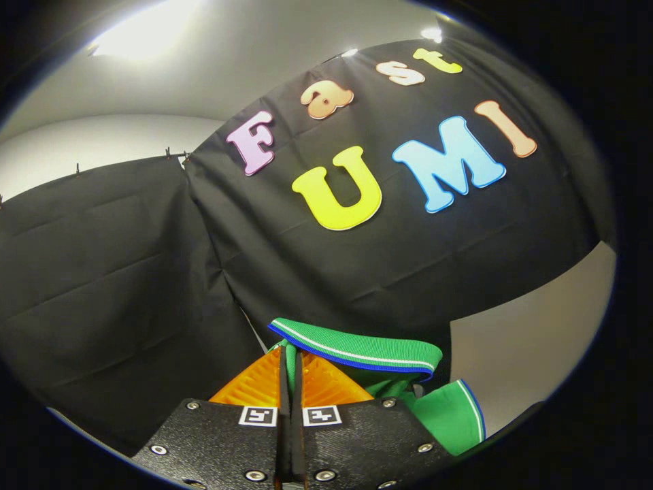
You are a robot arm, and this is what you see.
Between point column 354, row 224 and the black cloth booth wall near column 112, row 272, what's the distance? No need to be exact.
35 inches
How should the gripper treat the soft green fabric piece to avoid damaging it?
Pinch gently and lift slowly
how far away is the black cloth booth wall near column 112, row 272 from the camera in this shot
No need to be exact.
20 inches
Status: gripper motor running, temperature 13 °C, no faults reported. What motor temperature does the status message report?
13 °C
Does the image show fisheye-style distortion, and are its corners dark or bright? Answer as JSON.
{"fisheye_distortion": true, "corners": "dark"}
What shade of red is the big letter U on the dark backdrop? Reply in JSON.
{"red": false, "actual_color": "yellow"}
